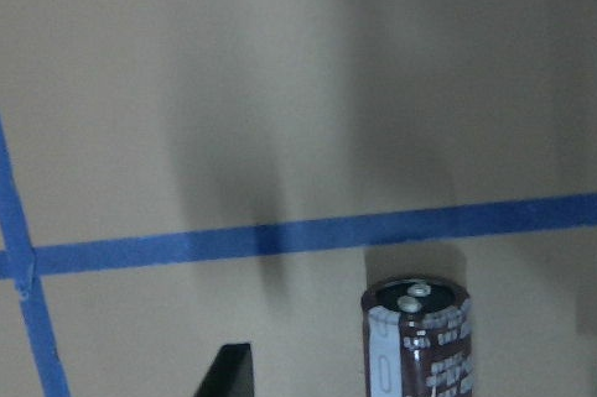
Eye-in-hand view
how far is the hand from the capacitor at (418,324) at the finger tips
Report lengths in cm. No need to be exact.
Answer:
2 cm
